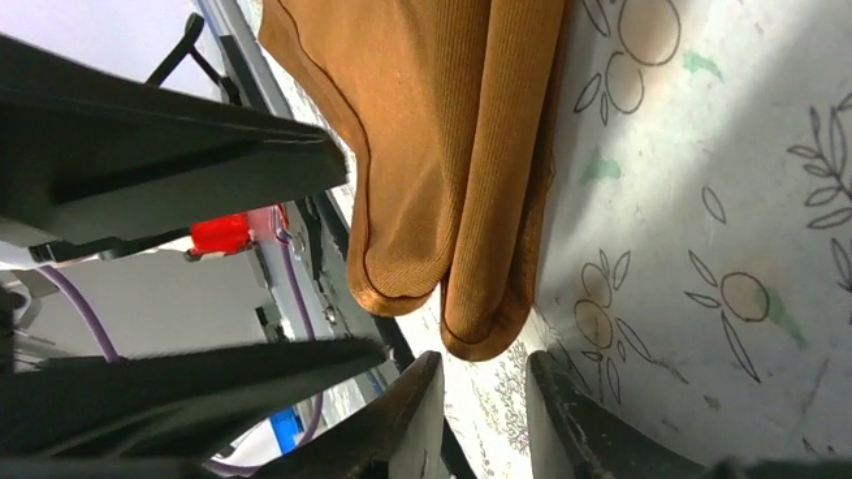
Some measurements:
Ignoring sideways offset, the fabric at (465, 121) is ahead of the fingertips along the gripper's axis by 19 millimeters.
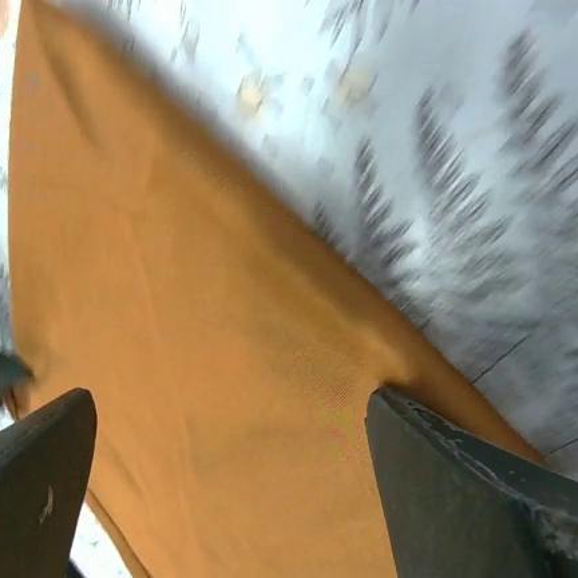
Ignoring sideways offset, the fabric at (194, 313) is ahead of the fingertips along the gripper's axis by 47 millimeters.
